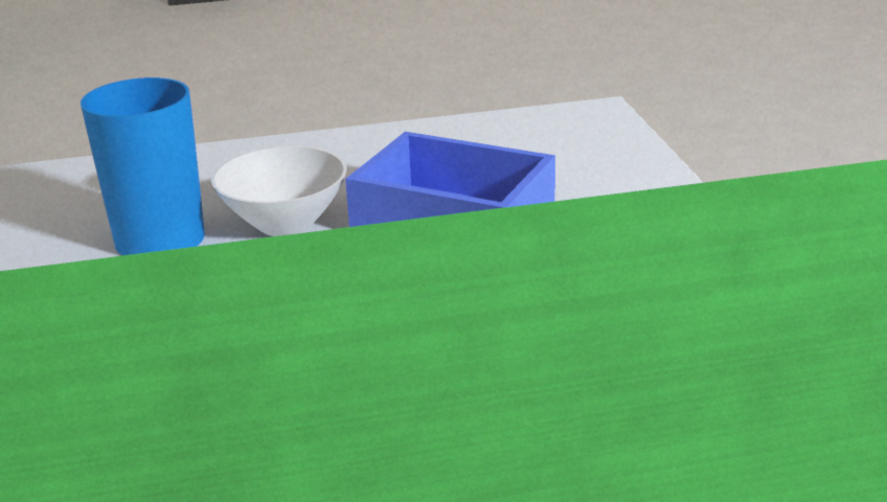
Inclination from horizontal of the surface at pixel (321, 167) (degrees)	59 degrees
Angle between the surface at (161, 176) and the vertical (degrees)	2 degrees
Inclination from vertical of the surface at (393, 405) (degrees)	0 degrees
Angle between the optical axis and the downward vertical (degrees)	61 degrees
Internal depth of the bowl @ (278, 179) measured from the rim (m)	0.039 m
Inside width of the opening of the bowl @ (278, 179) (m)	0.100 m
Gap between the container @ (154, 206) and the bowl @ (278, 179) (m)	0.009 m
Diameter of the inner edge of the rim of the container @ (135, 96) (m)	0.074 m
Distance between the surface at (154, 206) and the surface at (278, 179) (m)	0.121 m
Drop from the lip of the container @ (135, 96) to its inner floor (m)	0.116 m
